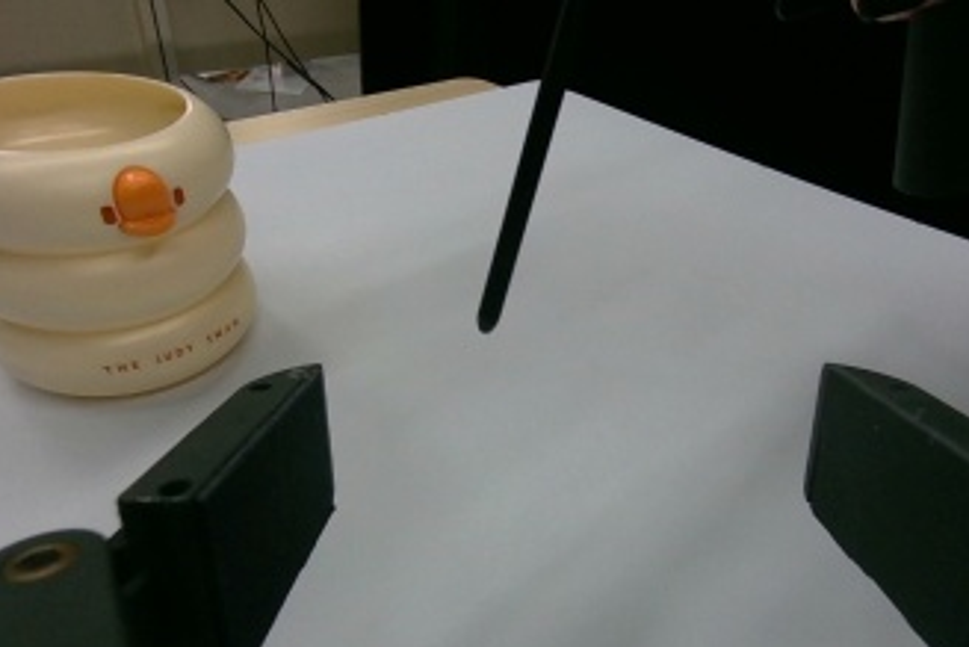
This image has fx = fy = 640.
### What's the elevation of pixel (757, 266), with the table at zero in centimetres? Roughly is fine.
0

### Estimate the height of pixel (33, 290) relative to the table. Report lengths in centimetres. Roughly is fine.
6

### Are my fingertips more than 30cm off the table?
No

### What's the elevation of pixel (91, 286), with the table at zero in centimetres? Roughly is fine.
6

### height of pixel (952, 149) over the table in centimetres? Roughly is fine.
14

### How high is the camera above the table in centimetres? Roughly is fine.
19

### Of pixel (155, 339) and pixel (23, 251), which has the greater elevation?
pixel (23, 251)

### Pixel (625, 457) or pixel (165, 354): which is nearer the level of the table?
pixel (625, 457)

